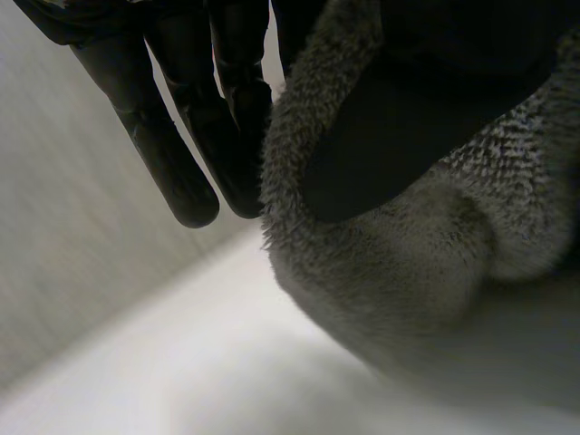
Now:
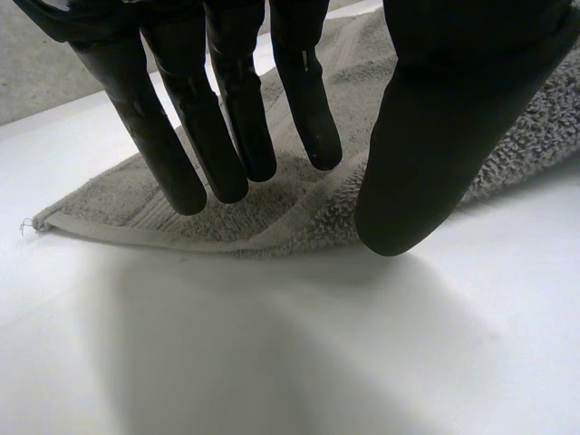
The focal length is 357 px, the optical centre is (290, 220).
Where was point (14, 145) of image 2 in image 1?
[124, 395]
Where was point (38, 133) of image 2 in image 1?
[148, 368]
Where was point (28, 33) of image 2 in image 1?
[127, 239]
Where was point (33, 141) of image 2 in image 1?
[145, 389]
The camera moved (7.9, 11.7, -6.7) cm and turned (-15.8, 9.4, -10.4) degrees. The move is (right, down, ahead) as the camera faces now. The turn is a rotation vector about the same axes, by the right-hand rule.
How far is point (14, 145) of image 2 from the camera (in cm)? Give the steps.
In image 1: (124, 395)
Lens distortion: small
Without the rotation = (124, 395) rotated by (15.8, -9.4, 10.4) degrees = (43, 259)
Parallax in y = 259 − 145 = 114 px
Pixels from centre = 259 − 220 = 39 px
Depth = (focal length × move down − pixels from centre × move ahead) ÷ parallax = (357 × 11.7 − 39 × (-6.7)) ÷ 114 = (4176.9 − (-261.3)) ÷ 114 = 4438.2 ÷ 114 = 38.9 cm
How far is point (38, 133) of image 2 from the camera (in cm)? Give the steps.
In image 1: (148, 368)
Lens distortion: small
Without the rotation = (148, 368) rotated by (15.8, -9.4, 10.4) degrees = (70, 237)
Parallax in y = 237 − 133 = 104 px
Pixels from centre = 237 − 220 = 17 px
Depth = (focal length × move down − pixels from centre × move ahead) ÷ parallax = (357 × 11.7 − 17 × (-6.7)) ÷ 104 = (4176.9 − (-113.9)) ÷ 104 = 4290.8 ÷ 104 = 41.3 cm
